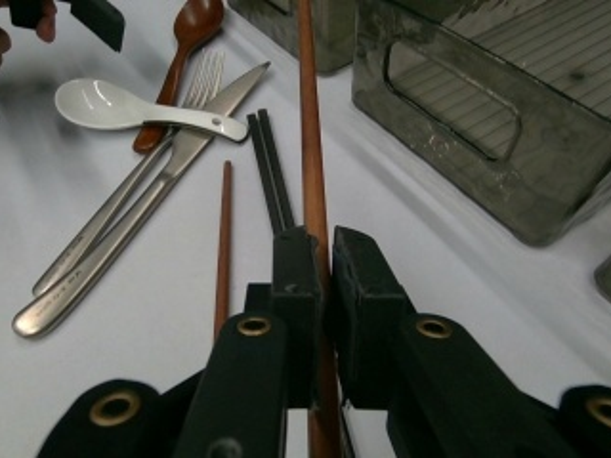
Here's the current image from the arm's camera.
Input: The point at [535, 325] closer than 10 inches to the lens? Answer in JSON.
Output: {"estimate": true}
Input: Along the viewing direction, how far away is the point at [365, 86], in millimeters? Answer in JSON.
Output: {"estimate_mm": 255}
